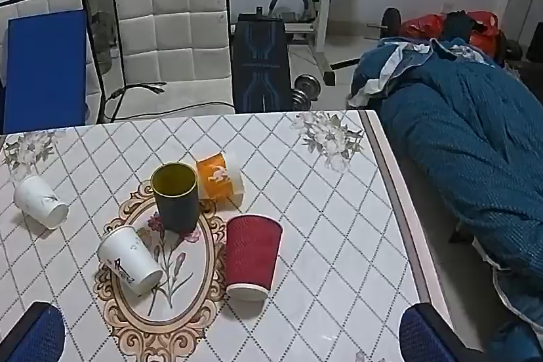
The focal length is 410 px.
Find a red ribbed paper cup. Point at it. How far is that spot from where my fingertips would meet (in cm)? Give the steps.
Where the fingertips would meet: at (233, 301), depth ≈ 12.9 cm
Red ribbed paper cup: at (251, 258), depth ≈ 55.8 cm
Forward = object depth − fingertip depth = 55.8 − 12.9 = 42.9 cm
Right of the fingertips ≈ 2.9 cm
Down from the fingertips ≈ 5.8 cm
Distance = √(forward² + right² + down²) = √(42.9² + 2.9² + 5.8²) = 43.4 cm
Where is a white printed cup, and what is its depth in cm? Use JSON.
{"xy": [130, 260], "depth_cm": 56.7}
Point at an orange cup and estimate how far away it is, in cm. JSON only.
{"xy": [220, 176], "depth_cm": 66.2}
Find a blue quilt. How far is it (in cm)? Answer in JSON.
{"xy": [517, 191], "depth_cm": 110.2}
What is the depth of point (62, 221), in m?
0.683
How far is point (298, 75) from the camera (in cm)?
217.4
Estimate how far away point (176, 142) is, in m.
0.810
